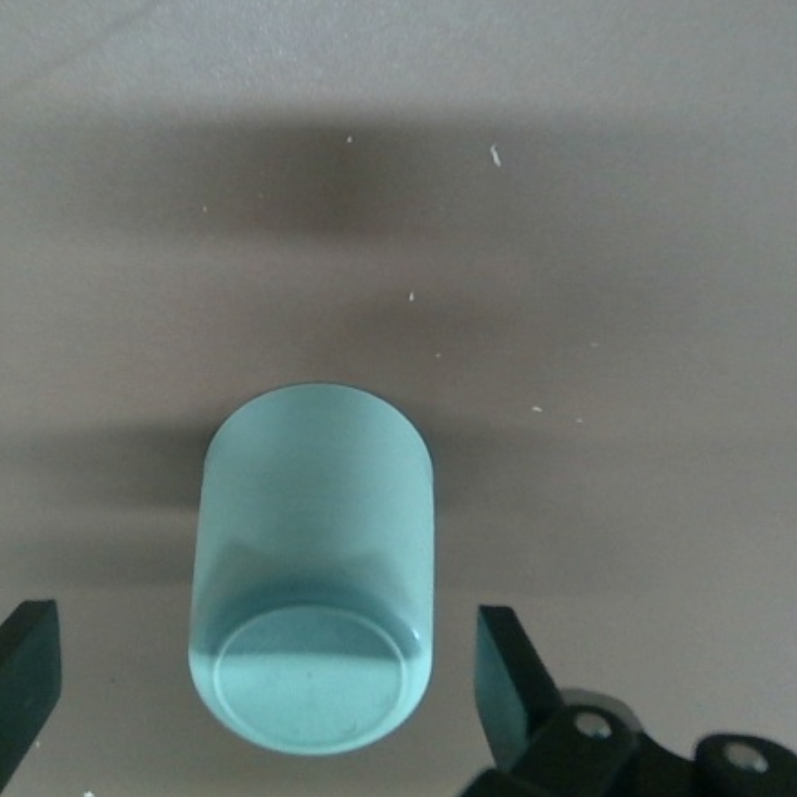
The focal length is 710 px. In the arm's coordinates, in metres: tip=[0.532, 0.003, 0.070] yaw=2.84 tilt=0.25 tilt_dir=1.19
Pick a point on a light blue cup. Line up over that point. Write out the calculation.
Light blue cup: pixel (311, 580)
Going straight down, the gripper lands at: (276, 622)
Offset right in the picture ≈ 0.009 m
Offset up in the picture ≈ 0.016 m
Picture right, in the arm's axes = (cos(yaw), sin(yaw)) = (cos(2.84), sin(2.84)) = (-0.955, 0.297)
Picture up, in the arm's axes = (-sin(yaw), cos(yaw)) = (-0.297, -0.955)
Move = offset right × picture right + offset up × picture up = 0.009 × (-0.955, 0.297) + 0.016 × (-0.297, -0.955) = (-0.013, -0.013) m
Goal = tip + move = (0.532, 0.003) + (-0.013, -0.013) = (0.519, -0.010) m
Distance to move = √((-0.013)² + (-0.013)²) = 0.018 m
Lined up already (within 0.02 m)? 0.018 < 0.02, so yes
